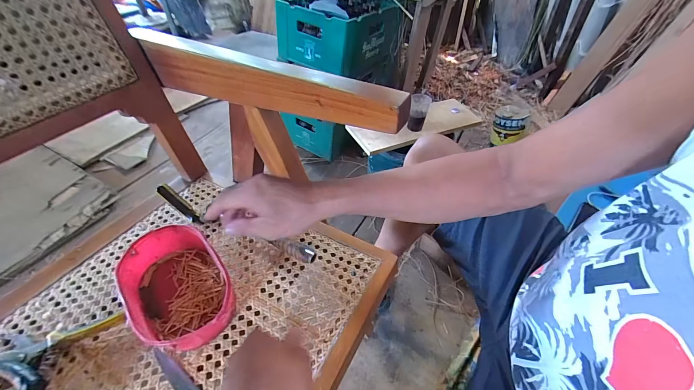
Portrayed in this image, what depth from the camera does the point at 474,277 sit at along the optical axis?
1.648ft

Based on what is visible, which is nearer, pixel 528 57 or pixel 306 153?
pixel 306 153

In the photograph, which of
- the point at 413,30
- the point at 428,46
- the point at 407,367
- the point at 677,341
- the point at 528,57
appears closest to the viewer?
the point at 677,341

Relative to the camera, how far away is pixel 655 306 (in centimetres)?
20.0

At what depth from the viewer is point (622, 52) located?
1.492 metres

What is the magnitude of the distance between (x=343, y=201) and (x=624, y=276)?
250 mm

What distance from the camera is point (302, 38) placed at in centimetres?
107.5

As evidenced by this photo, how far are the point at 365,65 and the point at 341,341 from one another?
1.100 meters

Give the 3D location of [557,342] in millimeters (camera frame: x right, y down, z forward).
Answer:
(201, 141, 280)

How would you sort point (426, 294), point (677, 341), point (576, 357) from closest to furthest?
point (677, 341), point (576, 357), point (426, 294)

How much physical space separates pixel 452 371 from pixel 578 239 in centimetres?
29.2

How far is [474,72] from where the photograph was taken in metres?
2.374

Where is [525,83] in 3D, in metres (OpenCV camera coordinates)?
(1.315, -0.819, 2.157)

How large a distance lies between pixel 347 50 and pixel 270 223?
3.061ft

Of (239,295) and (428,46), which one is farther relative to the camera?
(428,46)

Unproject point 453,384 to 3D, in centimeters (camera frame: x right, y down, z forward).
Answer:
(16.0, 28.6, 44.2)

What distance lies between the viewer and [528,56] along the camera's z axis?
216.5 centimetres

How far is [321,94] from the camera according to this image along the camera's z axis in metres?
0.352

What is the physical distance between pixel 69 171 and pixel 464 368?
1.572 metres

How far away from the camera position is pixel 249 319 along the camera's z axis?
0.416 m

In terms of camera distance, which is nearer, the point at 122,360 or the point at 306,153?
the point at 122,360

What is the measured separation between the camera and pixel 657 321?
20.0 centimetres

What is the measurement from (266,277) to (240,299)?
0.048 meters
